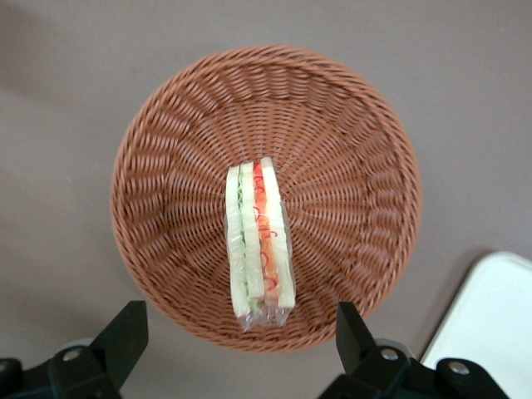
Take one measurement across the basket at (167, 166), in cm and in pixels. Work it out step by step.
True size ≈ 29.1 cm
Edges: (139, 285), (391, 112)
Apparent size = √((391 − 139)² + (285 − 112)²) = 306 px
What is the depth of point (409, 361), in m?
0.102
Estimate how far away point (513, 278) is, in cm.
36.3
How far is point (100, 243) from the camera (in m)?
0.365
